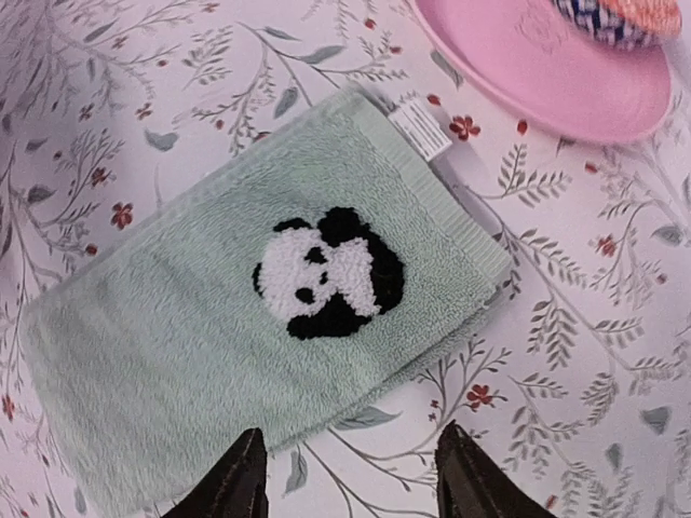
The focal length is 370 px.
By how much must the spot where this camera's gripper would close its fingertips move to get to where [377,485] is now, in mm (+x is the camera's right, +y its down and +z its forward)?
(14, 61, 65)

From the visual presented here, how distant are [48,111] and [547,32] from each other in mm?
368

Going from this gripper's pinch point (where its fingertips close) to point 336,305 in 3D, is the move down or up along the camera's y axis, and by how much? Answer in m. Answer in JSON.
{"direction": "up", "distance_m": 0.031}

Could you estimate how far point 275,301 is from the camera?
6.23 inches

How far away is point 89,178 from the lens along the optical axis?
189 mm

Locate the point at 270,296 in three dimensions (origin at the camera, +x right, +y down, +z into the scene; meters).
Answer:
(-0.034, 0.017, 0.158)

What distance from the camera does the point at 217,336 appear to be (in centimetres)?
15.7

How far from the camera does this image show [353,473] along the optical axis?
6.31 inches

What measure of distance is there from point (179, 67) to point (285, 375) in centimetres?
19.8

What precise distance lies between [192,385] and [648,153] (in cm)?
30.7

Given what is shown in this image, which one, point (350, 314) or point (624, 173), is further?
point (624, 173)

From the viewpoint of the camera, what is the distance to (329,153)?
0.573 ft

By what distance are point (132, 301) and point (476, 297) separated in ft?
0.545

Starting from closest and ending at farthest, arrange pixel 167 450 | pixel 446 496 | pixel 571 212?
pixel 446 496 < pixel 167 450 < pixel 571 212

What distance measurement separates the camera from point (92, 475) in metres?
0.147

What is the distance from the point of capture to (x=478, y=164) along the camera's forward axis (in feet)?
0.605

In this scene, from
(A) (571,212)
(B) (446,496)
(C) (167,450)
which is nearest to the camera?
(B) (446,496)

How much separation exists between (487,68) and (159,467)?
28.7 cm

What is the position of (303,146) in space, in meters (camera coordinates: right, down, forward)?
(-0.021, -0.054, 0.175)

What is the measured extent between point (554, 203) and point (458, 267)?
0.074 meters

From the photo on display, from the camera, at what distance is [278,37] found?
202mm

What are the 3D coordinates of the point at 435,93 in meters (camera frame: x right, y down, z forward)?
(0.050, -0.093, 0.192)

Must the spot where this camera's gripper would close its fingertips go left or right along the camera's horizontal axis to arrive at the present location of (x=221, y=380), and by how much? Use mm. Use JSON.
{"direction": "left", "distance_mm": 58}

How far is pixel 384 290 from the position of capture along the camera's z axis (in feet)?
0.522

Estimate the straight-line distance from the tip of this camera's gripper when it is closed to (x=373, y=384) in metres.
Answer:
0.067

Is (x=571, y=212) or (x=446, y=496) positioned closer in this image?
(x=446, y=496)
